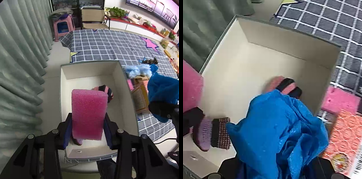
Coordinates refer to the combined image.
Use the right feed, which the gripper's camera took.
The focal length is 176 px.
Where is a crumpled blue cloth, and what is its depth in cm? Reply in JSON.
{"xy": [281, 143], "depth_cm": 9.2}
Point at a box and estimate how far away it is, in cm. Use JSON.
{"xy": [241, 64], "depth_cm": 37.6}
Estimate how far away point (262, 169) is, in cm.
8.8
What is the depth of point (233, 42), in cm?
33.4
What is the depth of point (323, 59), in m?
0.324
